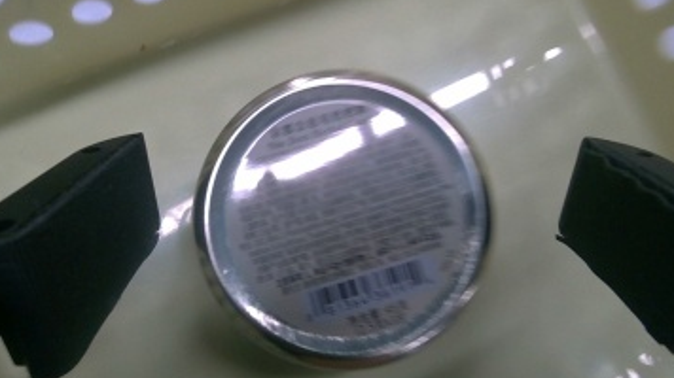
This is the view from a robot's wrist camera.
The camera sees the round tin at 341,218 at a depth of 90 millimetres.
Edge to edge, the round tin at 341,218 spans 64 millimetres.
